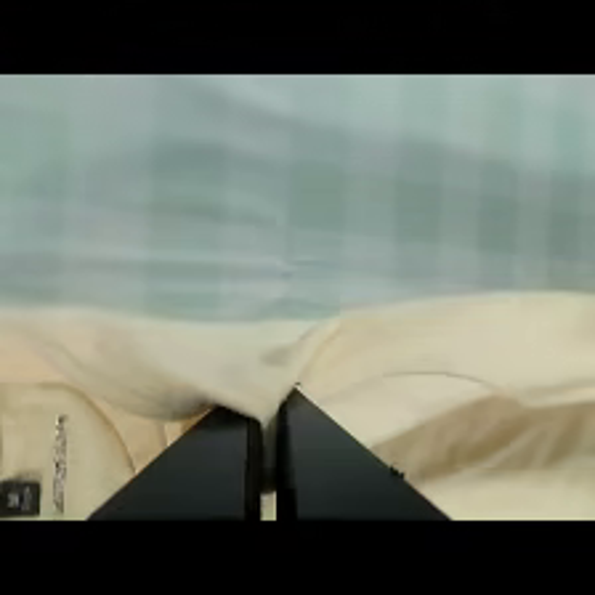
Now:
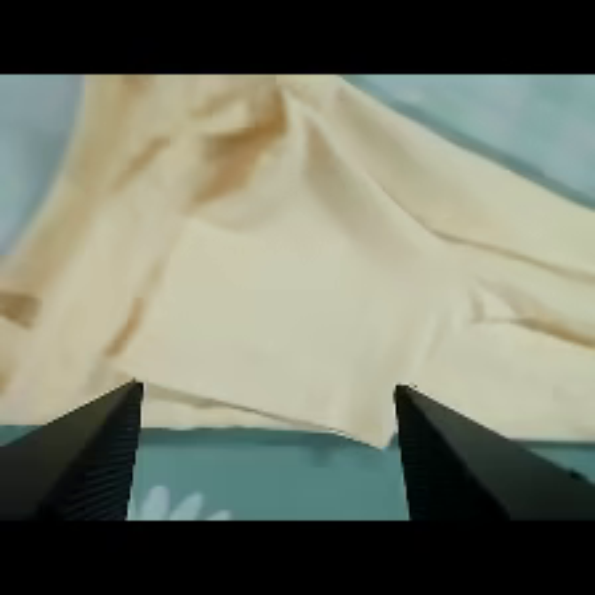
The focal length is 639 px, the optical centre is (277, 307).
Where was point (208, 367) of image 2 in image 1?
out of view
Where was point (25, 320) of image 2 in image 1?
out of view
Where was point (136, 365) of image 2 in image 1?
out of view
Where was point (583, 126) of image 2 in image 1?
[476, 251]
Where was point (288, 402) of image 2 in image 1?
out of view
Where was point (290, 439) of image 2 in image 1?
out of view
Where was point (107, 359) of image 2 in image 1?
out of view
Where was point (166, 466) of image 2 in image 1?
out of view
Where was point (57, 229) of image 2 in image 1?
out of view
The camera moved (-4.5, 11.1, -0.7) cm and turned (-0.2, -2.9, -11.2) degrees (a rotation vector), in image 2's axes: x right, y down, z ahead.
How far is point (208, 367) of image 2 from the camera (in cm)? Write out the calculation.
In image 1: out of view, so can't triangulate
Estimated depth ~ 32.2 cm
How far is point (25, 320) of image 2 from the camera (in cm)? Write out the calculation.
In image 1: out of view, so can't triangulate
Estimated depth ~ 27.7 cm
